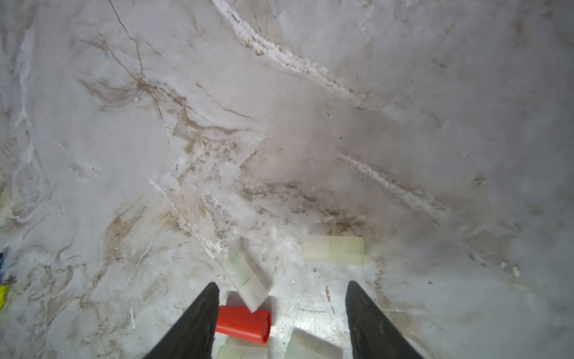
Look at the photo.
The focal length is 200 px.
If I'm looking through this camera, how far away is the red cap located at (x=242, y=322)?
13.4 centimeters
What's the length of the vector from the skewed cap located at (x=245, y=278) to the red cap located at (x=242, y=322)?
2.6 centimeters
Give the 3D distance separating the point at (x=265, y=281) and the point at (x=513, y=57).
18.8 centimeters
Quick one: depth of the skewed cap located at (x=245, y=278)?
13.7 centimeters
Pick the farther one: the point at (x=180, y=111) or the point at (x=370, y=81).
the point at (x=180, y=111)
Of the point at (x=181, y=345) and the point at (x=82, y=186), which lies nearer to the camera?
the point at (x=181, y=345)
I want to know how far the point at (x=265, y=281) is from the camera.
14.3 centimeters
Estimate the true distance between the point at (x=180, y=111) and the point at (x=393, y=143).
16.0 centimeters
